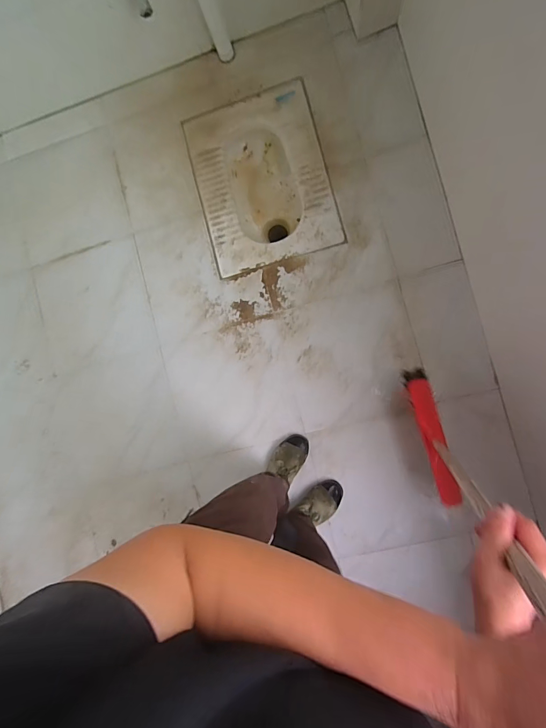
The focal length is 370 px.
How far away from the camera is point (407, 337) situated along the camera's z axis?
3.718 feet

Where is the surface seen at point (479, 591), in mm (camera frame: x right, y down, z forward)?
(203, 224, 359)

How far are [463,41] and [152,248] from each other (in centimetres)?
105.3

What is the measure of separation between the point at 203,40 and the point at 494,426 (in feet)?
4.993

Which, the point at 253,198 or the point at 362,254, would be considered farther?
the point at 253,198

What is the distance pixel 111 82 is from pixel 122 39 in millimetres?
132

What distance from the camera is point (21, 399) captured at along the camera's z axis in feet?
4.260

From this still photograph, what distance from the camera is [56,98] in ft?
4.059

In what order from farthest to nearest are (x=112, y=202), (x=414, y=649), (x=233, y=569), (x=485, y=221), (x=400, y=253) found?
(x=112, y=202) > (x=400, y=253) > (x=485, y=221) > (x=233, y=569) > (x=414, y=649)

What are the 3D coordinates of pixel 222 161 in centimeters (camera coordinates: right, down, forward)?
(-17.3, -69.9, 126.6)

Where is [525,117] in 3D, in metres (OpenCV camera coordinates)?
(0.592, -0.575, 0.854)

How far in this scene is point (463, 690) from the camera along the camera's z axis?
20.2 cm

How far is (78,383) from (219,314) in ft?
1.858

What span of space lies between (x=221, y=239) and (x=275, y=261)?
200 millimetres

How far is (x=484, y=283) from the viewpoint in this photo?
1.058 meters

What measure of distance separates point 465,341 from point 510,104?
601 millimetres

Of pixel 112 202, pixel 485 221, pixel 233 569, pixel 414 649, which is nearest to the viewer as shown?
pixel 414 649

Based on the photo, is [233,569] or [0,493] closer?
[233,569]

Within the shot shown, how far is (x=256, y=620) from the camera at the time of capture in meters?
0.239

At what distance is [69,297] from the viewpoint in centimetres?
130.0

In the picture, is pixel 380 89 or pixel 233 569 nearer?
pixel 233 569

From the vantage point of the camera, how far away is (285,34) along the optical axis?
1.190 metres

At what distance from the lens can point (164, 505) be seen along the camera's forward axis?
4.035 ft
